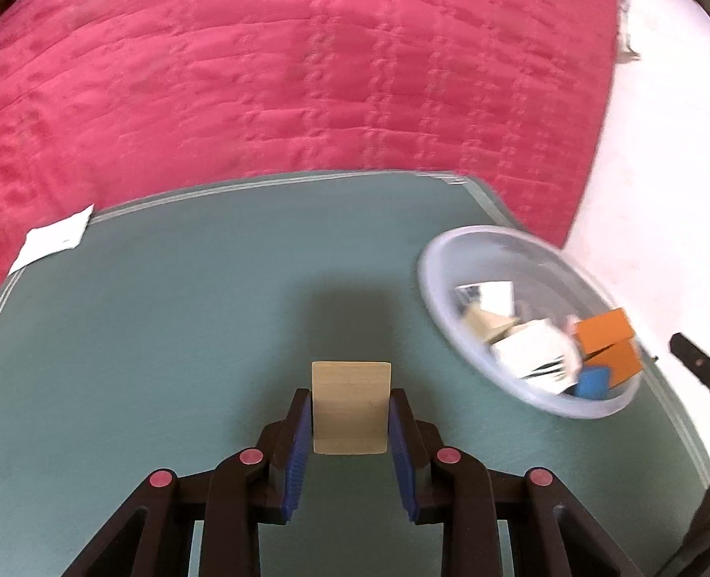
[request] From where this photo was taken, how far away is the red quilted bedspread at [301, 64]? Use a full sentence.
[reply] Relative to the camera, the red quilted bedspread at [301, 64] sits at a depth of 0.357 m.
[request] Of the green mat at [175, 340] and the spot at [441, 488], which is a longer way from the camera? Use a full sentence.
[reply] Seen from the camera, of the green mat at [175, 340] and the spot at [441, 488] the further one is the green mat at [175, 340].
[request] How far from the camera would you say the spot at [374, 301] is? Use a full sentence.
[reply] The camera is separated from the spot at [374, 301] by 0.257 m.
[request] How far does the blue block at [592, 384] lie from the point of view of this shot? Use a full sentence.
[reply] From where the picture was taken, the blue block at [592, 384] is about 0.165 m away.
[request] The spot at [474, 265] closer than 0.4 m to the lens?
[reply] yes
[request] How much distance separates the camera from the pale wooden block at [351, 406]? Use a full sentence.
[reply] The depth at the pale wooden block at [351, 406] is 0.110 m.
